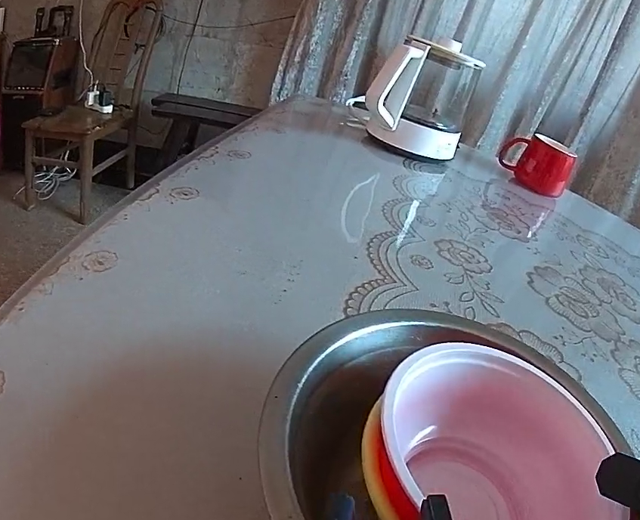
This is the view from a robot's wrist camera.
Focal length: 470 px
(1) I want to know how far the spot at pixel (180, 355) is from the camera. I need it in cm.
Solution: 23.9
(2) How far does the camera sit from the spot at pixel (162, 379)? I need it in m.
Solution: 0.221
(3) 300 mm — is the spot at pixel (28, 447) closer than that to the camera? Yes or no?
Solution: yes
